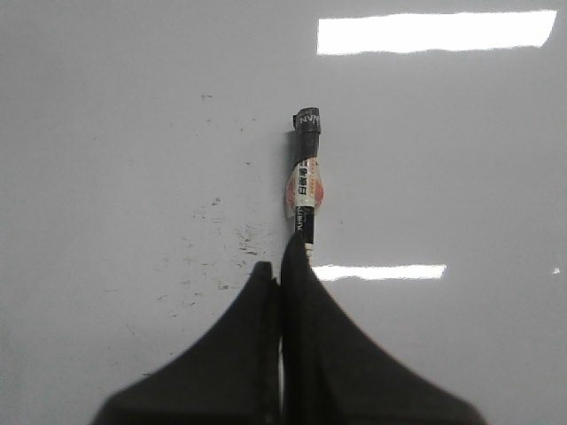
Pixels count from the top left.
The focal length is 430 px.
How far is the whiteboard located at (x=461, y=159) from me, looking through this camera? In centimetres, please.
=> About 36.3cm from the camera.
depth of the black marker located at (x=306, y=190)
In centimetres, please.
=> That's 32.7cm.
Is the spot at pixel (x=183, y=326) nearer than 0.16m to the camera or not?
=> No.
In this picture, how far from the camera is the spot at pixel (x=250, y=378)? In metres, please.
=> Approximately 0.064m.
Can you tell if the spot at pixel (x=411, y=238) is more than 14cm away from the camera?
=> Yes.
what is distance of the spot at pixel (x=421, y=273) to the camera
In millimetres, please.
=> That's 339mm.
